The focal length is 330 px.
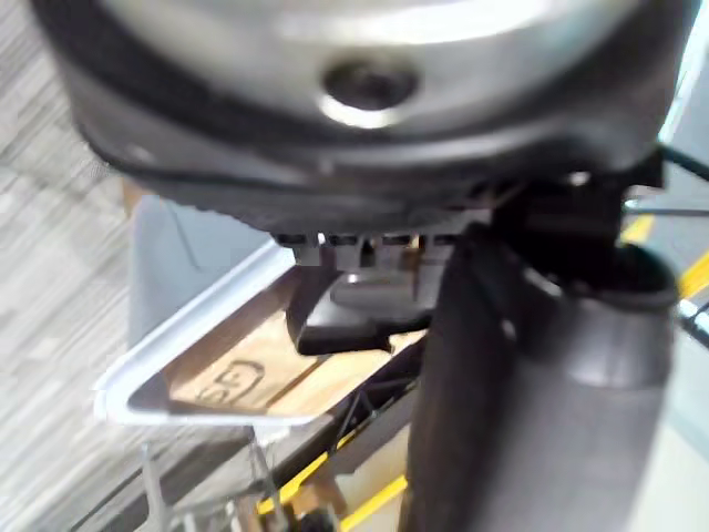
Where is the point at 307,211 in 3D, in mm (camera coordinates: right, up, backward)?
(-11, 13, -58)

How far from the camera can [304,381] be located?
40.7cm

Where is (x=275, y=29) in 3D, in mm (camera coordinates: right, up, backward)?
(-10, 28, -36)

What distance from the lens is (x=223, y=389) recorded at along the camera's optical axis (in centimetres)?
34.2

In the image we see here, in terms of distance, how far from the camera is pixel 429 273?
10.0 centimetres

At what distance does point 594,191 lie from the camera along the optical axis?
1.88 inches

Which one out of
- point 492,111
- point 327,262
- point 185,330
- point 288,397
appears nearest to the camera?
point 492,111

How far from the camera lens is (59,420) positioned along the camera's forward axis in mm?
1264

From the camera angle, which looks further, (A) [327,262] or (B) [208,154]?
(A) [327,262]

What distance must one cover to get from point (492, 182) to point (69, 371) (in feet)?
4.877

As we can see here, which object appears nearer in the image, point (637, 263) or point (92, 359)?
point (637, 263)

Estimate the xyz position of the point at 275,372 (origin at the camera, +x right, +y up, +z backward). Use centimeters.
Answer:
(-10.3, -9.8, -36.4)

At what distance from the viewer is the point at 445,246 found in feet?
0.278

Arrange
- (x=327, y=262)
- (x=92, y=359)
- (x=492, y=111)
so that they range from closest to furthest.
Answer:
(x=492, y=111)
(x=327, y=262)
(x=92, y=359)

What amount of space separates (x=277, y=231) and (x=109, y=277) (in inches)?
41.80

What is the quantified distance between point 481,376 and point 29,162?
0.884 m

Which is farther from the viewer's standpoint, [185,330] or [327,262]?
[185,330]

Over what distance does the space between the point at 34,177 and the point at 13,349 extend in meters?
0.582

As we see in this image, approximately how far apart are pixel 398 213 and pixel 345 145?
0.060 feet

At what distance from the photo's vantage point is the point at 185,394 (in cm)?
31.8

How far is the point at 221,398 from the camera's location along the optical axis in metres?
0.351

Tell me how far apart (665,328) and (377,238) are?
0.060 meters

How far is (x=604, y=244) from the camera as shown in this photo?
0.047m
